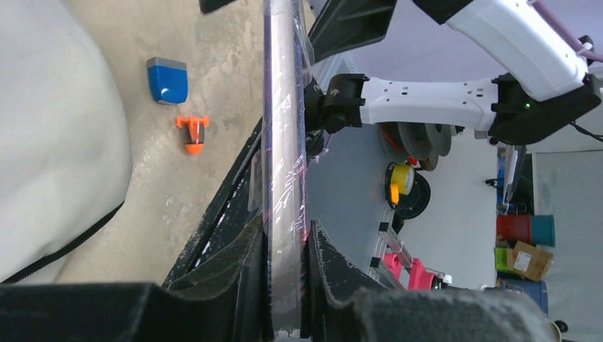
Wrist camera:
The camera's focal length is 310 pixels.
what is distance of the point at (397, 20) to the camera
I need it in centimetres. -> 68.4cm
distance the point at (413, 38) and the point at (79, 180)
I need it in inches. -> 27.6in
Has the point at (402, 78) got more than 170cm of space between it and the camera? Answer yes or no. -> no
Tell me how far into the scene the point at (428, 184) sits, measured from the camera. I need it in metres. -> 2.899m
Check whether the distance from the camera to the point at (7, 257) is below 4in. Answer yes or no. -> no
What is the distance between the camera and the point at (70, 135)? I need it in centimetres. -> 24.8cm
